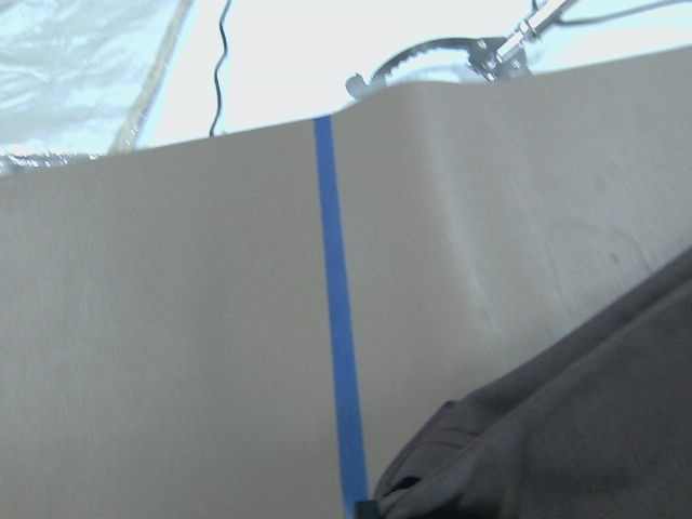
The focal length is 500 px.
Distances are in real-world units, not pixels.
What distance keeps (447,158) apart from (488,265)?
0.223 feet

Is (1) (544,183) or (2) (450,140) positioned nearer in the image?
(1) (544,183)

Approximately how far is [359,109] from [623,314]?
18.2 centimetres

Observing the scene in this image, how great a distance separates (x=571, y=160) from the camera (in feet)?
0.842

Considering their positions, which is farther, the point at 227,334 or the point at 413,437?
the point at 227,334

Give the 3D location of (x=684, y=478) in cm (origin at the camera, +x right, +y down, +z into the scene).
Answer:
(12.1, 7.7, 17.8)

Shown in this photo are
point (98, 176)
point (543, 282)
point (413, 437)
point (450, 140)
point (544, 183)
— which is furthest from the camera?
point (98, 176)

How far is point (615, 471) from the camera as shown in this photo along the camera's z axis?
0.182m

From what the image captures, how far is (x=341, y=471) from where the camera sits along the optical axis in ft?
0.659

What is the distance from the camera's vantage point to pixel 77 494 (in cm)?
21.7

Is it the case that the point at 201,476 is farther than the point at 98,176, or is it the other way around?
the point at 98,176

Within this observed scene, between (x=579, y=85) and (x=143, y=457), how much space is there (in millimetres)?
292

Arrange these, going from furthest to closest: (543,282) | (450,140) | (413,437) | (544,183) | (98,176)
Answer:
(98,176) > (450,140) > (544,183) > (543,282) > (413,437)

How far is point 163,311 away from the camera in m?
0.257

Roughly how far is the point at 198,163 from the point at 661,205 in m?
0.250

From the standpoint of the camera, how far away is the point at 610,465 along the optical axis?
0.601ft

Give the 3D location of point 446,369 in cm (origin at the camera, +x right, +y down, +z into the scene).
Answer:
(4.2, 4.5, 21.4)

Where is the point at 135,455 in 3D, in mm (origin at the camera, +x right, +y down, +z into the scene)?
(-93, 85, 221)

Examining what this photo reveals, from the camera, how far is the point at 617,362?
0.655ft

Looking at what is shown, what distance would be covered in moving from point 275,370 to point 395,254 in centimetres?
7.9

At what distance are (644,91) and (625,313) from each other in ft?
0.443

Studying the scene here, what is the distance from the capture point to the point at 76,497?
0.216 m

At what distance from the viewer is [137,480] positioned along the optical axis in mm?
215
